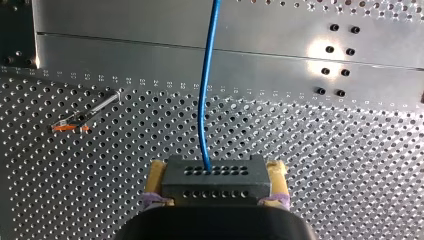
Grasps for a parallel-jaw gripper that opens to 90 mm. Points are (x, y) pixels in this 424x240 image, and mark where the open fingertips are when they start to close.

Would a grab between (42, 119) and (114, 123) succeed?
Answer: Yes

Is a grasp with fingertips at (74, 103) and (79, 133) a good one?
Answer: Yes

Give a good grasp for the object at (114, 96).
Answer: [[61, 98], [95, 139]]

